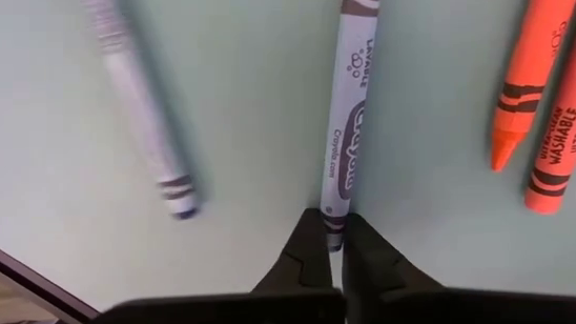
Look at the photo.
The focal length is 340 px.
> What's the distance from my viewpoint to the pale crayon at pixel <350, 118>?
8.1 centimetres
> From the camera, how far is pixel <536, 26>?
6.7 centimetres
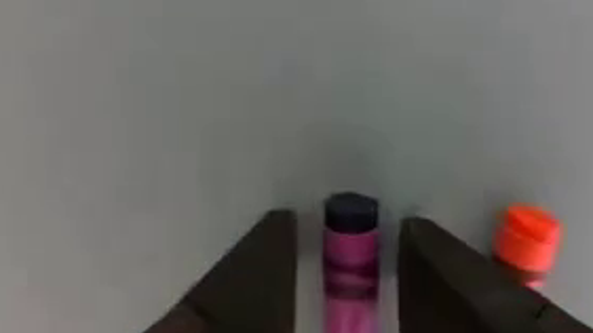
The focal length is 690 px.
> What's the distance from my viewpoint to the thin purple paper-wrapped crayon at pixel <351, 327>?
10.2 centimetres
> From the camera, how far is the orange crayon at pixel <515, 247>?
9.9 centimetres
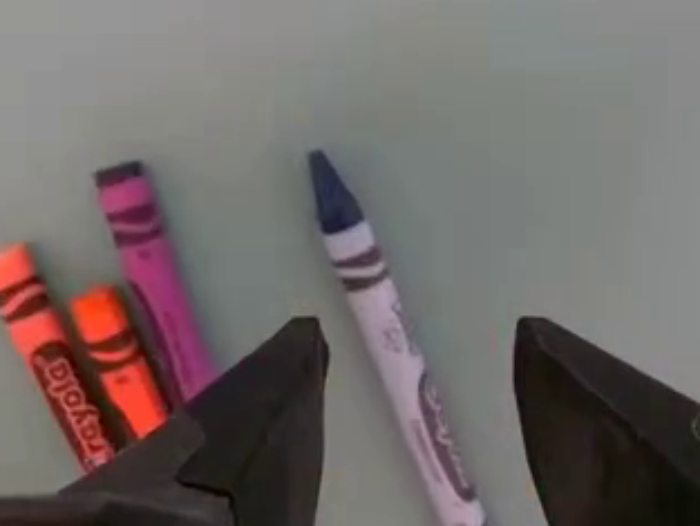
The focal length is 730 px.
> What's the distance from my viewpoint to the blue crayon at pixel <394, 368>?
12.8 centimetres
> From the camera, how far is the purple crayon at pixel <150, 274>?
12.0 centimetres
